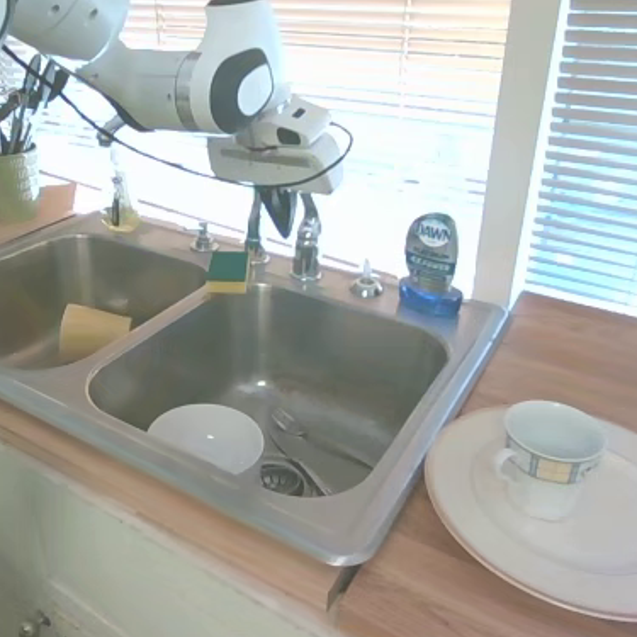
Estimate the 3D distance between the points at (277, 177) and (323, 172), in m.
0.078
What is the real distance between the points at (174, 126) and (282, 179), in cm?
18.2
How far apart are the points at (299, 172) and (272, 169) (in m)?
0.042
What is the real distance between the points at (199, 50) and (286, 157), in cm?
18.8
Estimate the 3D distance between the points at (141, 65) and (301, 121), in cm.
20.2
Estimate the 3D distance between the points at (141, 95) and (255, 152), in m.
0.173
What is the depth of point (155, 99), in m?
0.745
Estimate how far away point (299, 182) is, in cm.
86.2
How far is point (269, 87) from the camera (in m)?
0.758
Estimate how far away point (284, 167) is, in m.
0.862
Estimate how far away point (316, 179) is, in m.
0.840
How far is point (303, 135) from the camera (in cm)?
79.7
